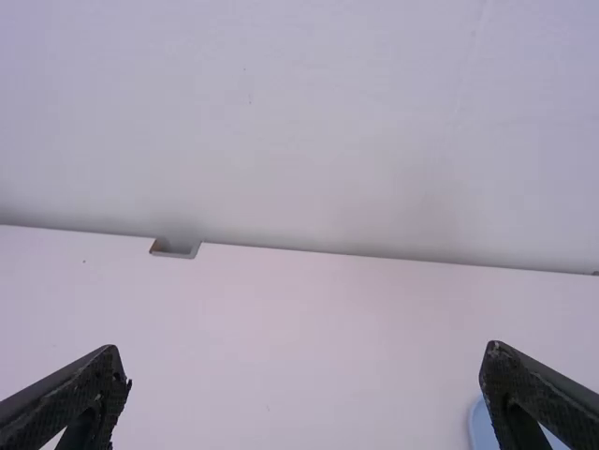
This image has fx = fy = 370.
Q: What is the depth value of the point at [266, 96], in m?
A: around 0.375 m
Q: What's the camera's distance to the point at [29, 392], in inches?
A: around 2.7 in
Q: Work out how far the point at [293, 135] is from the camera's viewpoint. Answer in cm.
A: around 40.2 cm
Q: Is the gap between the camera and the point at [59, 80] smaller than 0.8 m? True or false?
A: true
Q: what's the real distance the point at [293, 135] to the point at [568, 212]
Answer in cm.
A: around 33.3 cm
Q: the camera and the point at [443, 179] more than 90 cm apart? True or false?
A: false
